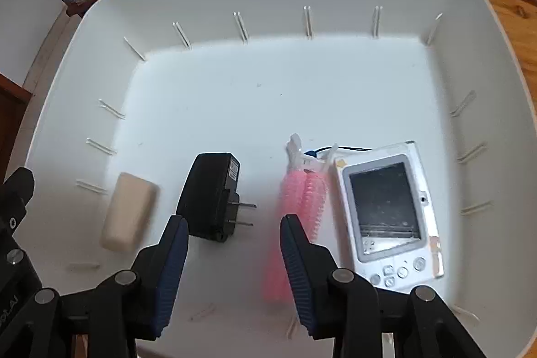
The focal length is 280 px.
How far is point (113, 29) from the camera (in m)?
0.234
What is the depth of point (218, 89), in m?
0.238
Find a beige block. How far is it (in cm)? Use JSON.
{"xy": [130, 211], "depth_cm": 20.1}
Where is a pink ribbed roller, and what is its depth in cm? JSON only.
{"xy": [304, 195], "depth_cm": 16.5}
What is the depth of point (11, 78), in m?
1.425
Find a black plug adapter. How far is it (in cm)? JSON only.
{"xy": [215, 195], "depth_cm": 18.1}
